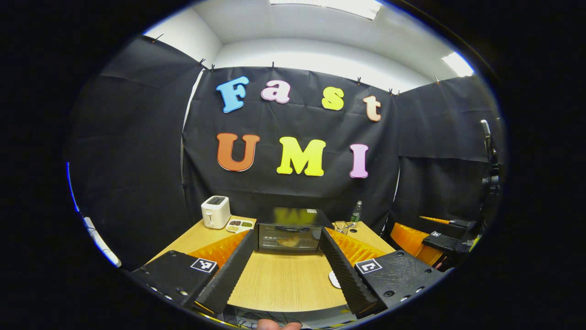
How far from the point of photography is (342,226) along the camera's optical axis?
744mm

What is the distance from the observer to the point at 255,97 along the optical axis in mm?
902

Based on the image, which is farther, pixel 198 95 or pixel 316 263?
pixel 198 95

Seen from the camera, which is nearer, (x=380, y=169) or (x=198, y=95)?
(x=198, y=95)

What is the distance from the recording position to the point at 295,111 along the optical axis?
3.070 ft

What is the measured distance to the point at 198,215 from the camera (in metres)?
0.867

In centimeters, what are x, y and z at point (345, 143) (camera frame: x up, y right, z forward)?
(20.4, 37.7, 97.0)

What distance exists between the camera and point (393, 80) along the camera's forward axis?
1.027 metres

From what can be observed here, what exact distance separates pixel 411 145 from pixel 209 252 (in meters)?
1.367

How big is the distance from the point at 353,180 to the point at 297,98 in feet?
2.551

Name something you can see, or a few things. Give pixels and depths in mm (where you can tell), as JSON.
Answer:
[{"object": "divided dish", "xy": [239, 225], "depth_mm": 710}, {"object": "white toaster", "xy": [215, 211], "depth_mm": 620}, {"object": "wooden table", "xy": [284, 282]}, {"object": "black electric oven", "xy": [288, 234], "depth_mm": 503}]

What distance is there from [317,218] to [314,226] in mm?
79

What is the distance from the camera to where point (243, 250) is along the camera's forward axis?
10.2 centimetres

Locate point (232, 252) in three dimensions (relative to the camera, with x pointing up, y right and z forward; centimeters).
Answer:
(-7.2, -4.5, 8.8)

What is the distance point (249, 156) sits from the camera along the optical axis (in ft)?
2.990

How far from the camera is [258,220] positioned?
1.705 feet

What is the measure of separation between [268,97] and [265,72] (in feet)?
0.937
